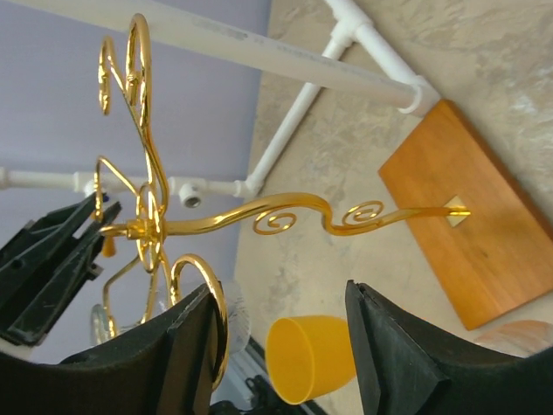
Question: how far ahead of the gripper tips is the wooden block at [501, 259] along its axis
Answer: 12.4 centimetres.

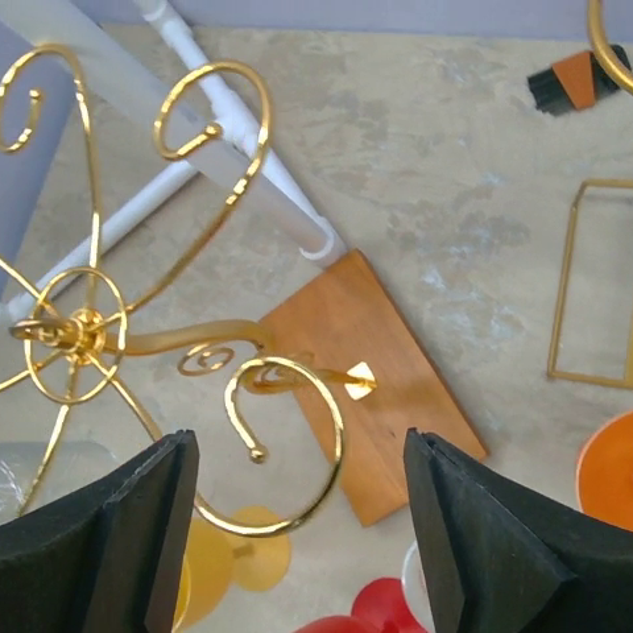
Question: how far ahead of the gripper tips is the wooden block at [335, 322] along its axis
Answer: 27.4 centimetres.

